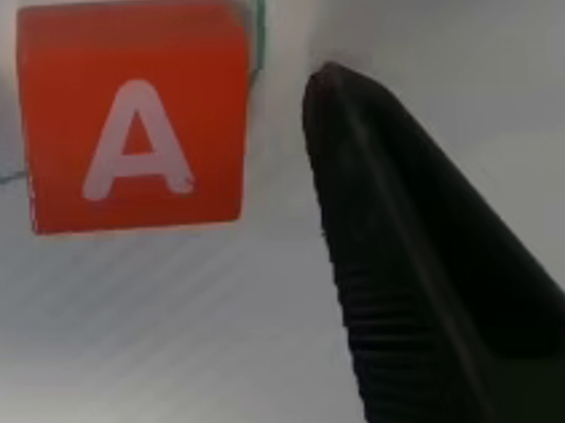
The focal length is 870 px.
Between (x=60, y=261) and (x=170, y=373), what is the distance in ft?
0.107

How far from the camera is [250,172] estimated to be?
0.140 meters

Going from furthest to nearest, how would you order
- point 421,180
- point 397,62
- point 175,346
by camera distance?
point 175,346, point 397,62, point 421,180

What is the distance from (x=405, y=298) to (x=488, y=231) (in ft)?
0.038

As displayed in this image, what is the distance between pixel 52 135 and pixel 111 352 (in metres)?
0.055

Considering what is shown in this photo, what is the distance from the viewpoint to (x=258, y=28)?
12.6 cm

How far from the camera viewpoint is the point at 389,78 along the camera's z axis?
137 mm

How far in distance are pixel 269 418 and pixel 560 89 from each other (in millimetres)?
78

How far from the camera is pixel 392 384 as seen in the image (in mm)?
98

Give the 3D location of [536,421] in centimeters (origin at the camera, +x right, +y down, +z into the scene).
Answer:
(2.0, 1.7, 7.9)

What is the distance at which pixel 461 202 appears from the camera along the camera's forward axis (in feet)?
0.326

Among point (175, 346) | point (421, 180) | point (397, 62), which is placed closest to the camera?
point (421, 180)

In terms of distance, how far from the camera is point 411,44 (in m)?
0.134

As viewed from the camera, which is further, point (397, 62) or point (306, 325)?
point (306, 325)

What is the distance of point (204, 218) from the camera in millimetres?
124

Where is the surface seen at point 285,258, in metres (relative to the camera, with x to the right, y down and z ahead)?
(0.000, 0.008, 0.151)

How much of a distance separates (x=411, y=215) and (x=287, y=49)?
42mm

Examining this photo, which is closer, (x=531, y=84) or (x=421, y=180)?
(x=421, y=180)

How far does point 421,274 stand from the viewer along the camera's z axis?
0.091 meters

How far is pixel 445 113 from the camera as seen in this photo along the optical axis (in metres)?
0.143

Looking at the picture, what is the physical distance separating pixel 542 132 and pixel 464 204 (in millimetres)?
56

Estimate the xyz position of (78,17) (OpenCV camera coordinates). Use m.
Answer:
(-0.027, -0.026, 0.113)
